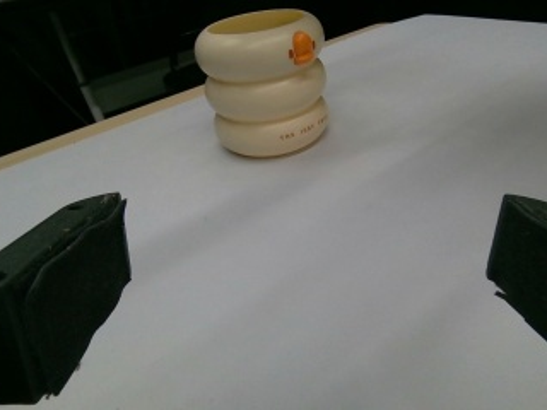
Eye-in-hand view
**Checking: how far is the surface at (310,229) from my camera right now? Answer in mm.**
Around 237 mm.

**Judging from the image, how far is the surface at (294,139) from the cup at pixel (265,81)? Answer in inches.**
Just about 2.0 in.

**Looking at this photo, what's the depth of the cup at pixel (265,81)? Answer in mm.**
It's about 276 mm away.

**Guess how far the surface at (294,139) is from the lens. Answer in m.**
0.302 m or so.

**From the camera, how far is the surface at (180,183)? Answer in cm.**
The surface at (180,183) sits about 30.5 cm away.

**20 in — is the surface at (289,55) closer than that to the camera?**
yep

